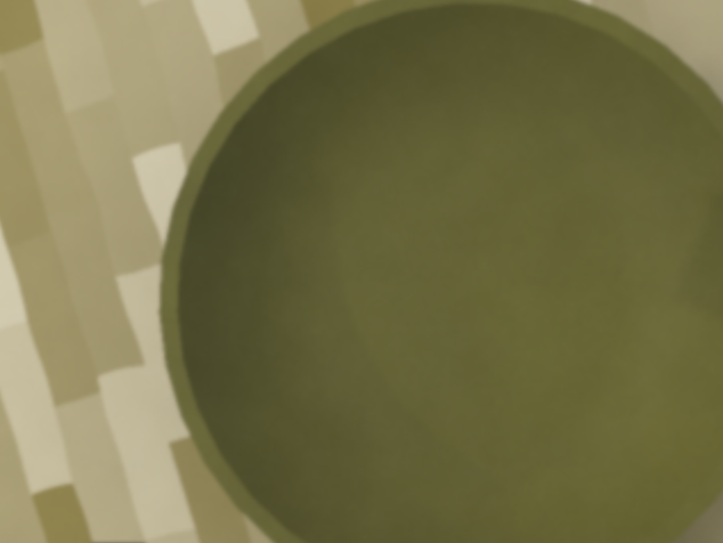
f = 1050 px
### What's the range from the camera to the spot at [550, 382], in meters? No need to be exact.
0.17 meters.

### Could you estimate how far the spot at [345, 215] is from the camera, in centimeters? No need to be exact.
18 centimeters.

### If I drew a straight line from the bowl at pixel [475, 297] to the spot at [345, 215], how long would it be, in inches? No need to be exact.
1 inch.

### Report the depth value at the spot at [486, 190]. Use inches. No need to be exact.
7 inches.

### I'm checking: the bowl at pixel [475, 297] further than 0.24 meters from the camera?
No.

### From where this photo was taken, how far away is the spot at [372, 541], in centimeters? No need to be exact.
17 centimeters.

